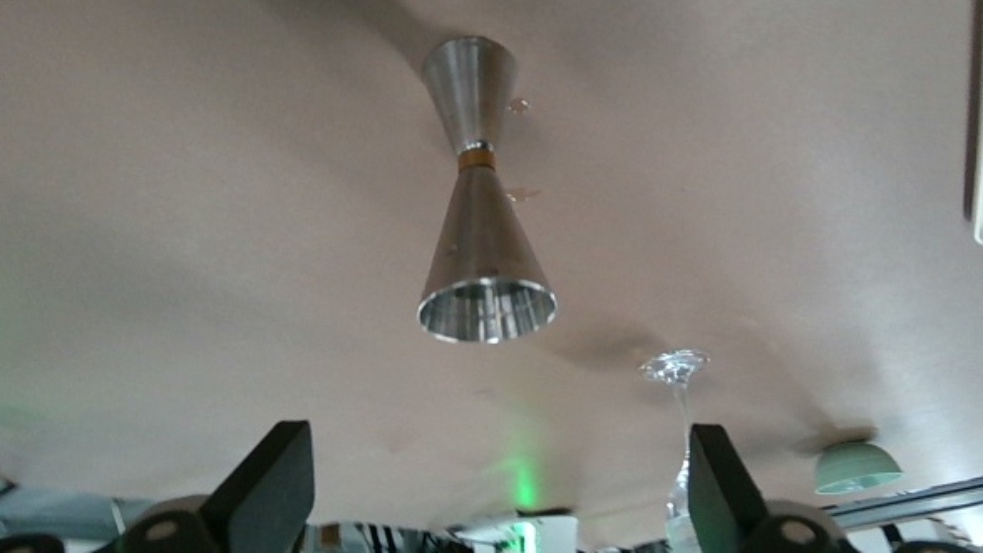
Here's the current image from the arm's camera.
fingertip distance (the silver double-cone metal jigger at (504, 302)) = 73 millimeters
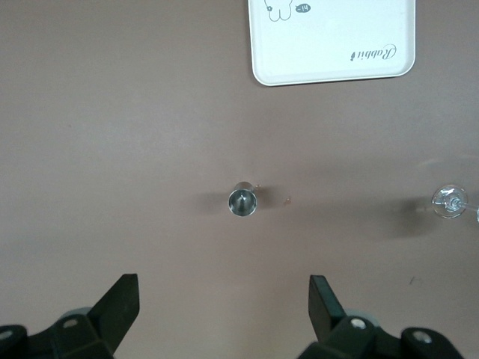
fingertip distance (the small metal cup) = 321 millimeters
